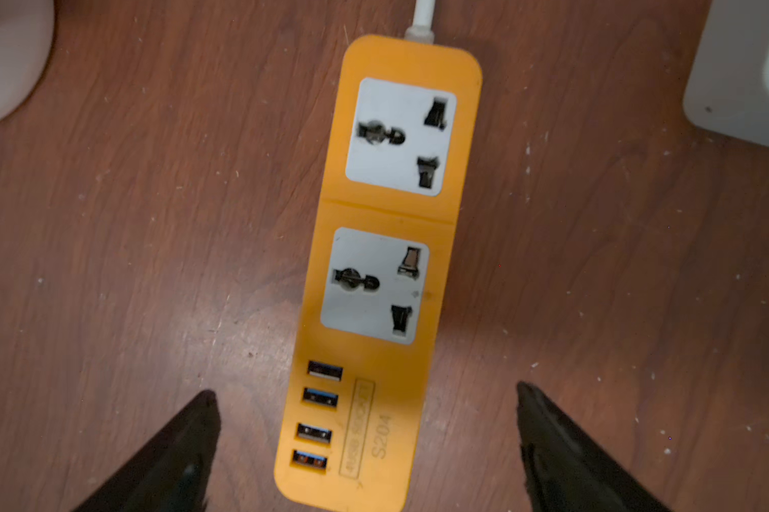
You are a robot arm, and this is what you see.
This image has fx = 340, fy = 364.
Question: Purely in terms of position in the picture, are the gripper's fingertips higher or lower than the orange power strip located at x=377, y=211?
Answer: lower

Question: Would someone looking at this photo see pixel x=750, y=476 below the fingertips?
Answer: yes

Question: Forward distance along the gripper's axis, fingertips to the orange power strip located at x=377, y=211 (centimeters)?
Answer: 4 cm

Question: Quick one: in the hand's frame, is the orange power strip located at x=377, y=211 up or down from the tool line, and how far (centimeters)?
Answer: up by 4 cm

